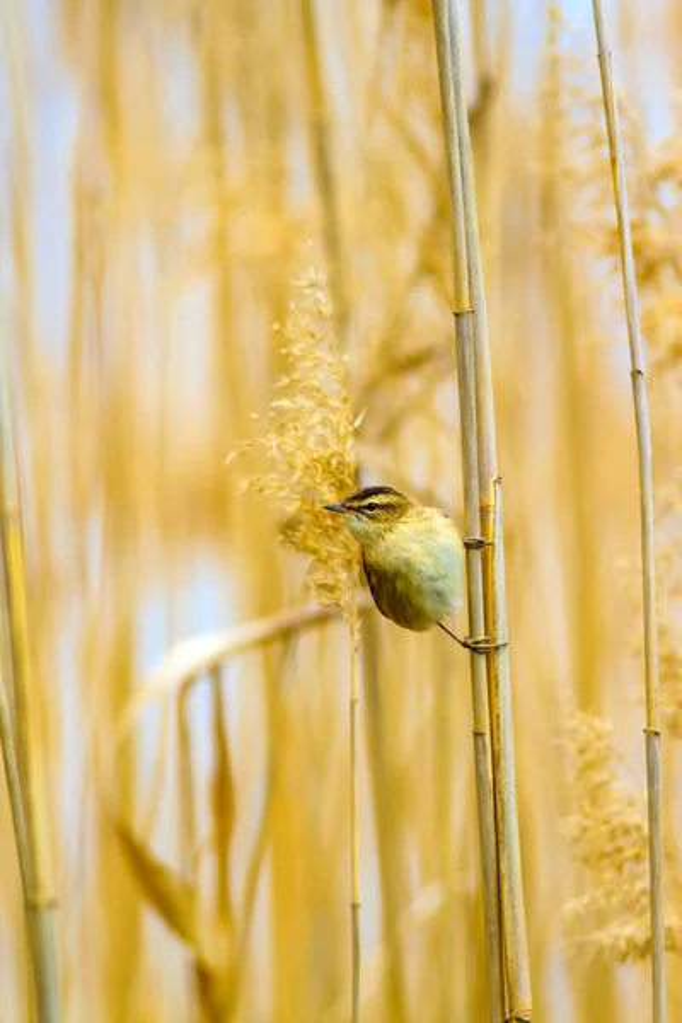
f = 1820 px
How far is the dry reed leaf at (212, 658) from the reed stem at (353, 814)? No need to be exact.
17 centimetres.
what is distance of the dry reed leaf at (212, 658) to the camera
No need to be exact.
87 centimetres.
